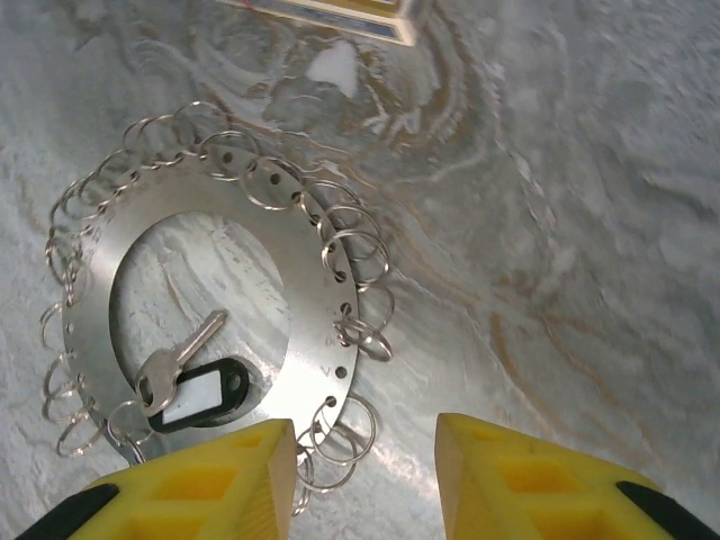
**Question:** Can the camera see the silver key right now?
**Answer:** yes

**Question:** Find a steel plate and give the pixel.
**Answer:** (321, 305)

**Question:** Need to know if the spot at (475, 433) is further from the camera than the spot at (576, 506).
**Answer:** yes

